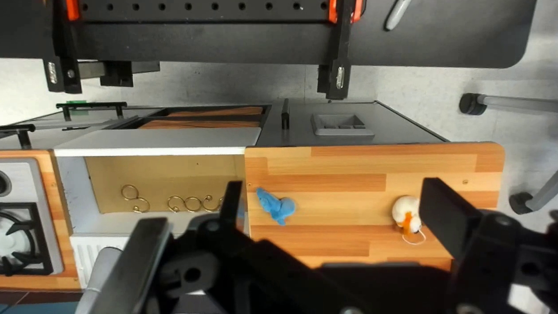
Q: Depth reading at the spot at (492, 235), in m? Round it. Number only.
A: 0.11
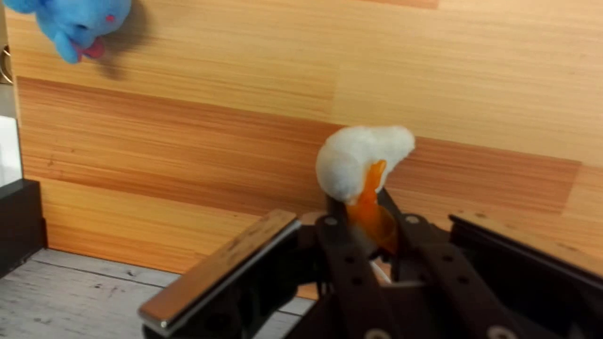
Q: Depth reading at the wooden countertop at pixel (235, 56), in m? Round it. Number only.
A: 0.19
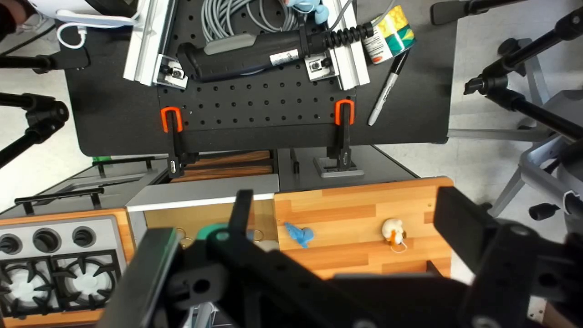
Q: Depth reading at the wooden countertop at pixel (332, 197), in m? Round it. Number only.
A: 0.74
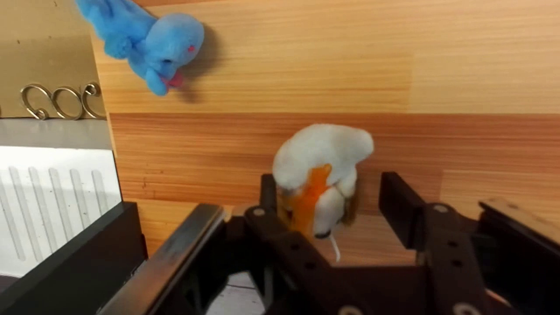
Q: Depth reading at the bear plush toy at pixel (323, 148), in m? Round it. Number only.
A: 0.15
